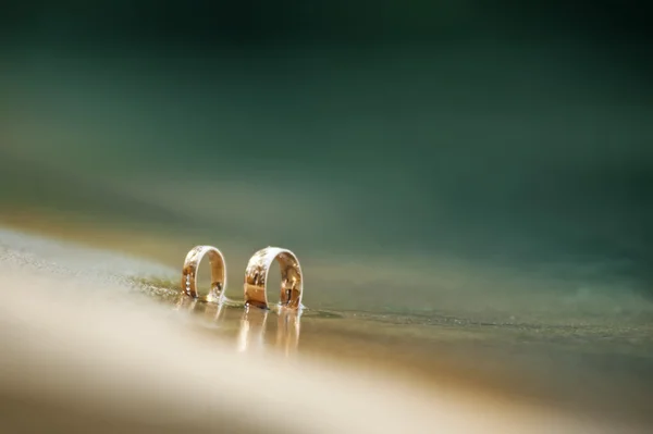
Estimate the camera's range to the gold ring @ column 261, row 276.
37.5 centimetres
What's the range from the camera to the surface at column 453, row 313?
40.7 centimetres
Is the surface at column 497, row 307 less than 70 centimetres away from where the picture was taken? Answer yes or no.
Yes
